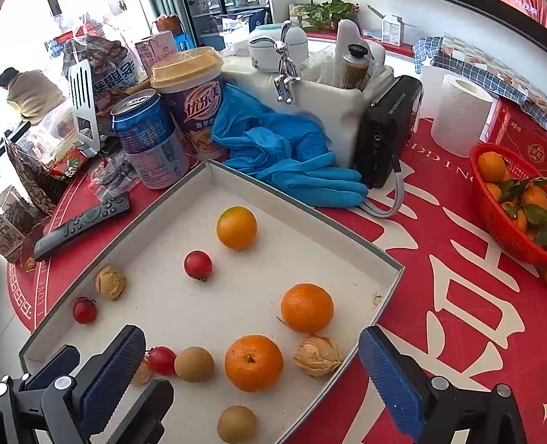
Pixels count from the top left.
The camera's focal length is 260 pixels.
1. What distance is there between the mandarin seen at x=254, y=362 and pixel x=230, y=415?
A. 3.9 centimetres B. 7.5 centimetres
A
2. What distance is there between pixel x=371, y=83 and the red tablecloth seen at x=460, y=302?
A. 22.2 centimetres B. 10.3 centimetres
A
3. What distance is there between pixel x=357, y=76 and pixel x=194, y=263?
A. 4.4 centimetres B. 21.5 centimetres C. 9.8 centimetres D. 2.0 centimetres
B
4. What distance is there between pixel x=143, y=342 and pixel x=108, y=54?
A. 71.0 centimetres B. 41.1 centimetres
B
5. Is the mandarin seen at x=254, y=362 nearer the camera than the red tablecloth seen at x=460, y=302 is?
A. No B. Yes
B
